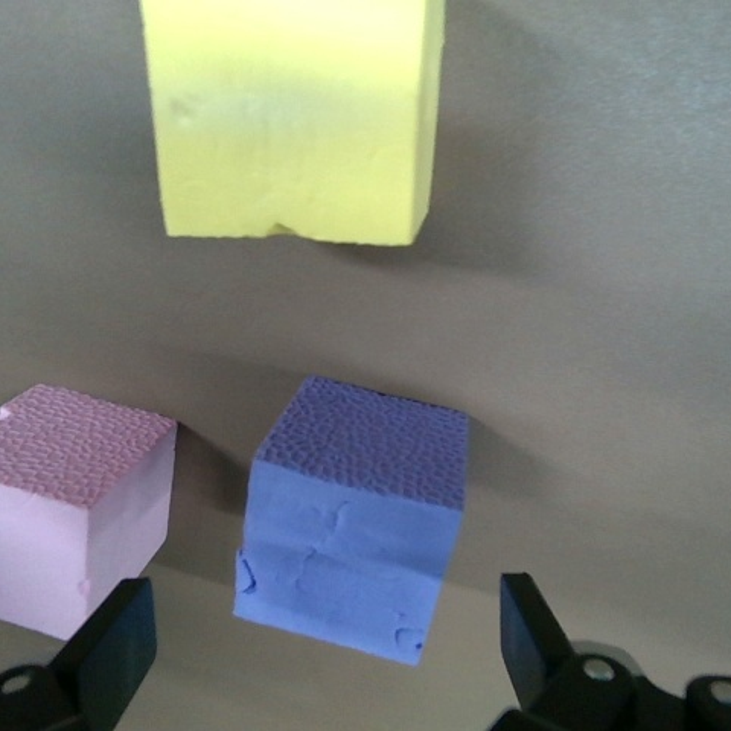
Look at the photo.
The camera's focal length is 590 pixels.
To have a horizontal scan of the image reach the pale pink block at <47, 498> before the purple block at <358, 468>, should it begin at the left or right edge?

left

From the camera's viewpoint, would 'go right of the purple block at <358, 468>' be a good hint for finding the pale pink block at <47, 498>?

no

